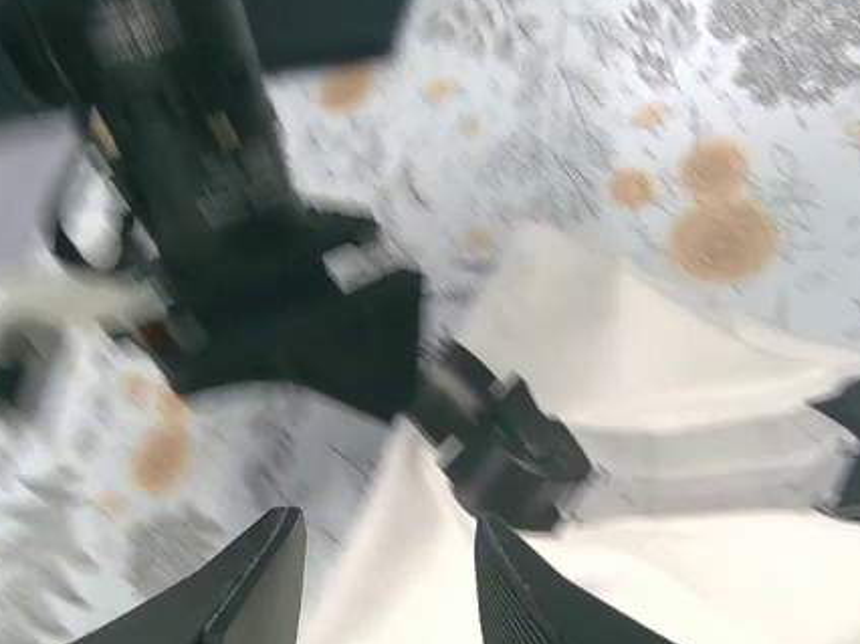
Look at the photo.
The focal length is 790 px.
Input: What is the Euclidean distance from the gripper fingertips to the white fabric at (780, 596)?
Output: Approximately 0.175 m.
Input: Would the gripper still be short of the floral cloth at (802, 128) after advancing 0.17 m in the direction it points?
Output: Yes.
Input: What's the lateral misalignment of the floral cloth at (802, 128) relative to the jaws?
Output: Right: 0.193 m.
